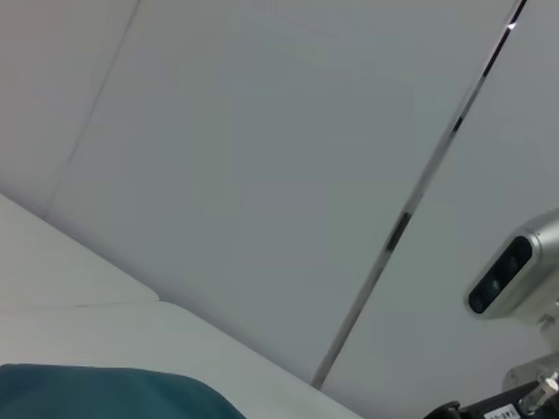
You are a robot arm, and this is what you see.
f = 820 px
more remote of the spot at (77, 80) and the spot at (486, 42)	The spot at (77, 80).
depth at the spot at (144, 103)	93.1 cm.
distance the spot at (486, 42) to the spot at (528, 150)	11.3 cm.
